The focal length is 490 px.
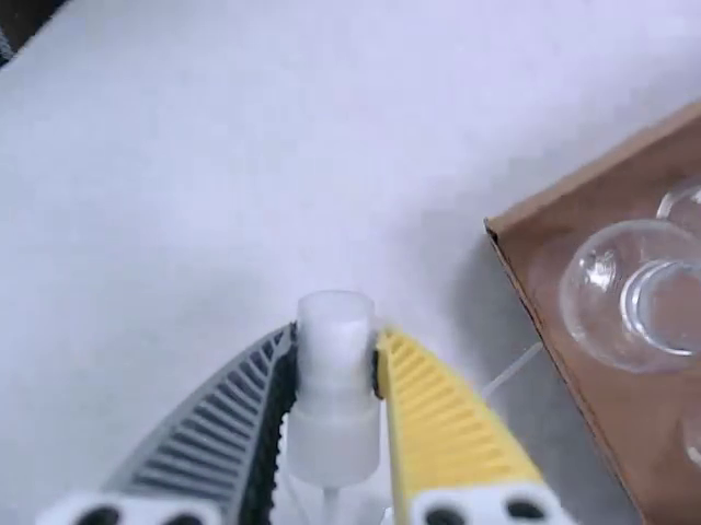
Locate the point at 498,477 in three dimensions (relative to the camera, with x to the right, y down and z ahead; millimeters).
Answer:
(25, 36, 83)

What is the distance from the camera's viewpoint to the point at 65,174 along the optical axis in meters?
0.282

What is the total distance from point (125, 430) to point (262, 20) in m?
0.230

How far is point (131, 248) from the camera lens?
27.1 cm

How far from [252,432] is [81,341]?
0.228 metres

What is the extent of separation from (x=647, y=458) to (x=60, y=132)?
0.340 m

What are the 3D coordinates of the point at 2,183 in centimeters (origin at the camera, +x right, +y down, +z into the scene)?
(-20.6, -4.7, 29.1)

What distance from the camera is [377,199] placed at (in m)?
0.241

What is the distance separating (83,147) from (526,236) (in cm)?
24.2

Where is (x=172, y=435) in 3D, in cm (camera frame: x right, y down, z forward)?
(-3.3, 3.2, 9.1)

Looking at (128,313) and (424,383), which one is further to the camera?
(128,313)

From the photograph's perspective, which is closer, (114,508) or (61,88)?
(114,508)

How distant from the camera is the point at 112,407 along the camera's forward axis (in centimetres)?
27.2

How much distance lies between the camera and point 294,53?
25.1 centimetres

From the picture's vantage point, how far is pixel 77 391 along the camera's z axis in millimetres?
277

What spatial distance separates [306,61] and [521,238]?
0.137 meters

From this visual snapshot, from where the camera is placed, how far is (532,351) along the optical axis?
224 millimetres

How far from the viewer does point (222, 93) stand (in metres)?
0.260

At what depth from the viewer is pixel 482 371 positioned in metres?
0.229

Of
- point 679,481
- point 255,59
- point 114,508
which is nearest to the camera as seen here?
point 114,508

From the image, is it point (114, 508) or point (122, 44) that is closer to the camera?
point (114, 508)

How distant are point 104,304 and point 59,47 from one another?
0.150 metres

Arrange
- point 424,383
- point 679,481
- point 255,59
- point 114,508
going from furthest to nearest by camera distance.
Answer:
point 255,59
point 679,481
point 424,383
point 114,508
